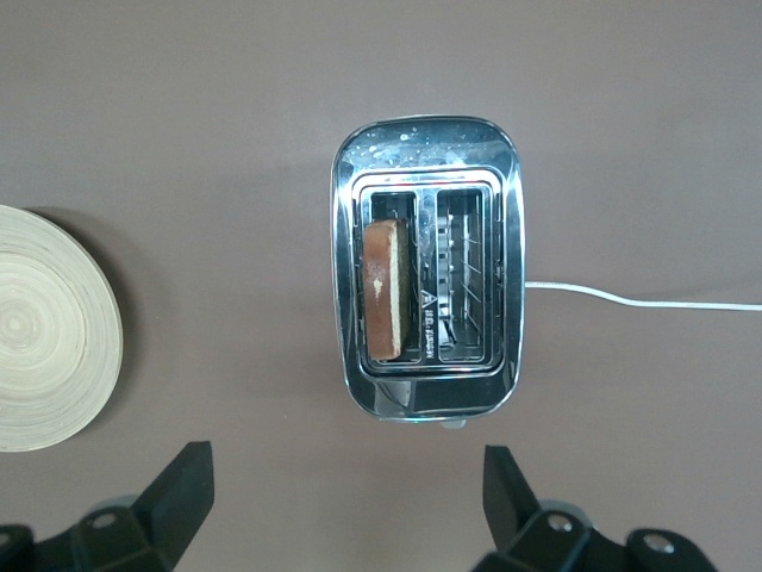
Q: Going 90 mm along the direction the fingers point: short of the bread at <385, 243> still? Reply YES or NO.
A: YES
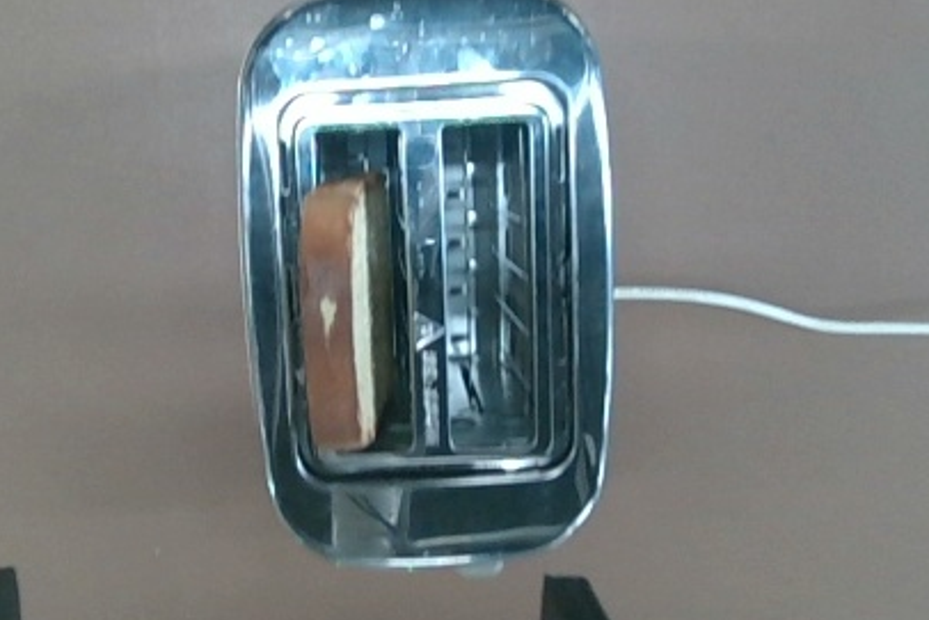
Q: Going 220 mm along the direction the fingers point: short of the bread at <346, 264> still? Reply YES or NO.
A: NO
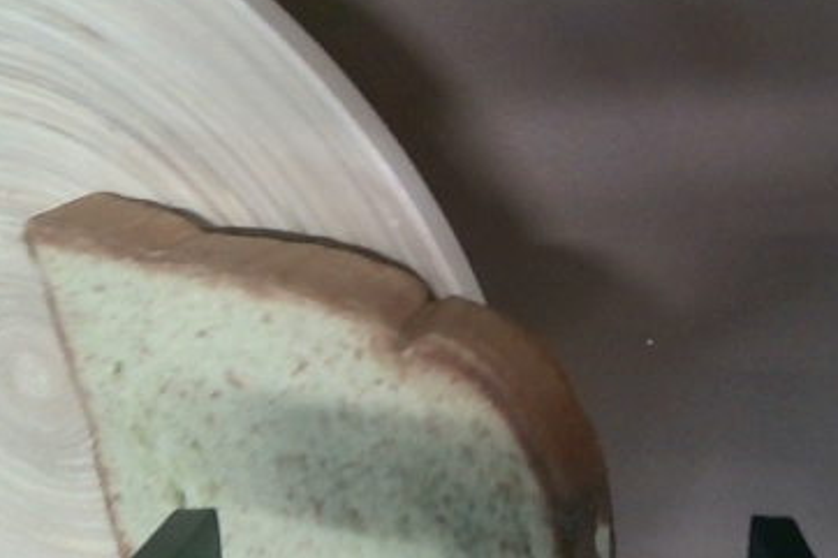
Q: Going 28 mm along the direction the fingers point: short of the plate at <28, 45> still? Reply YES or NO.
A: YES
